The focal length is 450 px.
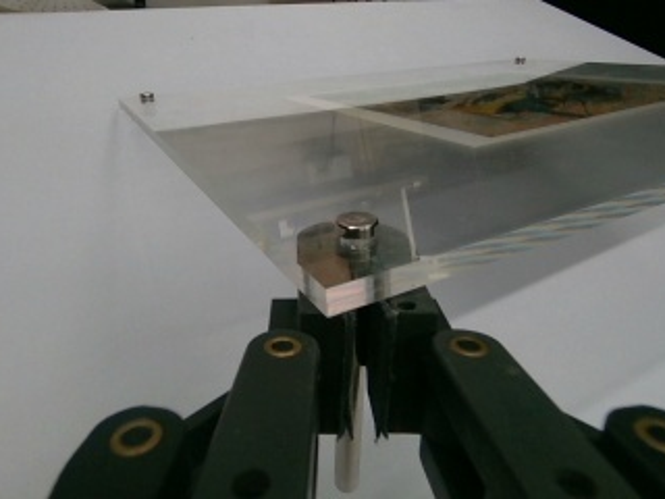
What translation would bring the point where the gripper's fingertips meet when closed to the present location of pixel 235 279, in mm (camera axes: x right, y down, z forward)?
(-42, 5, 73)

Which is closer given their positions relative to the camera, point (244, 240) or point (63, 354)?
point (63, 354)

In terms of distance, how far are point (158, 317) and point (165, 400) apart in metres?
0.034

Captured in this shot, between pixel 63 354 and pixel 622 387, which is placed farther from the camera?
pixel 622 387

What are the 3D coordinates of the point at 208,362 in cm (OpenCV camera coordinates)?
(-4.4, 4.0, 15.8)

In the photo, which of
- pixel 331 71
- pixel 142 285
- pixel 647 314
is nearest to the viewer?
pixel 142 285

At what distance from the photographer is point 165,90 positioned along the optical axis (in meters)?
0.281

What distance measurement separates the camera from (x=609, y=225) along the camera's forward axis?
259 mm

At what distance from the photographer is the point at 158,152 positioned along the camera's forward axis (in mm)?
236

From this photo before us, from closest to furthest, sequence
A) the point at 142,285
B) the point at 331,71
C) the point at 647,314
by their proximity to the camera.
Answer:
1. the point at 142,285
2. the point at 647,314
3. the point at 331,71

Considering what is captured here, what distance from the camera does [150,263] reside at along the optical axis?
7.25 inches

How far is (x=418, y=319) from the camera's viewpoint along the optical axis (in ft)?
0.259

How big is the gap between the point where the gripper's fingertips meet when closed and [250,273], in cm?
8.5

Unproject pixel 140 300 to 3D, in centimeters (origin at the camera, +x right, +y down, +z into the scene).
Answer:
(-7.5, 2.0, 17.1)

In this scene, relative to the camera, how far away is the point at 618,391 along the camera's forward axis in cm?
18.1

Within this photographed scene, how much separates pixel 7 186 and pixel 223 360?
138mm

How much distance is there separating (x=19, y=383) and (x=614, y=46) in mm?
590

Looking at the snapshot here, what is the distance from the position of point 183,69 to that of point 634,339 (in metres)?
0.301

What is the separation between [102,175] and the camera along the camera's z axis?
0.216 m

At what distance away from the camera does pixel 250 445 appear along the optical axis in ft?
0.173

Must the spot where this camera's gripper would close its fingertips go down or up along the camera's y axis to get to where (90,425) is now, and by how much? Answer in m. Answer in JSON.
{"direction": "down", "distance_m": 0.048}

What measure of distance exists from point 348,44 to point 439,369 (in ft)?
1.189

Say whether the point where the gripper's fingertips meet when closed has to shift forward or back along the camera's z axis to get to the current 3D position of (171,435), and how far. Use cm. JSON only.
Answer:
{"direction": "back", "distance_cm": 5.8}

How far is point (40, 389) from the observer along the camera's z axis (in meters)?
0.140

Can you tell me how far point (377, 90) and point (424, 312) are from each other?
0.273 m

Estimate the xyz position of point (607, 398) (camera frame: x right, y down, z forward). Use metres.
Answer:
(0.105, 0.057, 0.178)
